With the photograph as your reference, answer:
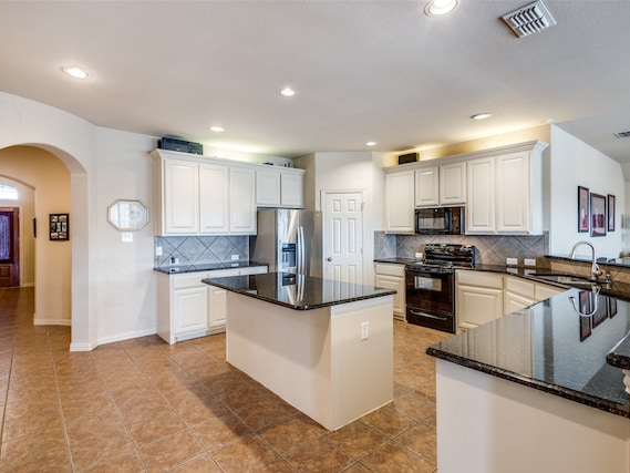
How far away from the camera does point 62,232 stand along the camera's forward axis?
5.08m

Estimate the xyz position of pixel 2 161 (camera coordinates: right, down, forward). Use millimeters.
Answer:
(-4799, -1157, 5171)

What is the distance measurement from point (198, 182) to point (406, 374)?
3.40 meters

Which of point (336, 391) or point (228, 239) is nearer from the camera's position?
point (336, 391)

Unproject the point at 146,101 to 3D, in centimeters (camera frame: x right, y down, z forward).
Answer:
(-159, -127, 319)

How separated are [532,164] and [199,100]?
145 inches

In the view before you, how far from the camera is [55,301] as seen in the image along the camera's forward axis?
16.3ft

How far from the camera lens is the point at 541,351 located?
1.33 m

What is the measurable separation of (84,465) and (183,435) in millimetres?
545

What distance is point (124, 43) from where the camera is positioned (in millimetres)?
2197

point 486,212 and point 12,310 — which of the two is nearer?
point 486,212

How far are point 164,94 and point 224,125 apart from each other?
95cm

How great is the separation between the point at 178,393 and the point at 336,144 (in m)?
3.64

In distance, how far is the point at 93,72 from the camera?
260 cm

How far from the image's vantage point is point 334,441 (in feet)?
7.15

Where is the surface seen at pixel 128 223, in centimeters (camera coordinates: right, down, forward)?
(-233, -17, 424)

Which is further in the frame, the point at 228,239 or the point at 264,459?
the point at 228,239

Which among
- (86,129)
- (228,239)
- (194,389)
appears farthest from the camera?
(228,239)

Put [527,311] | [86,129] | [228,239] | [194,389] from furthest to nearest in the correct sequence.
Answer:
[228,239] → [86,129] → [194,389] → [527,311]

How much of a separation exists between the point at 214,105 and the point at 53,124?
1.62 m

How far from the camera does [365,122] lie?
153 inches

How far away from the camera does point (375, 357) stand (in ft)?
8.33

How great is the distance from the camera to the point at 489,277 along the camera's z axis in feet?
13.4
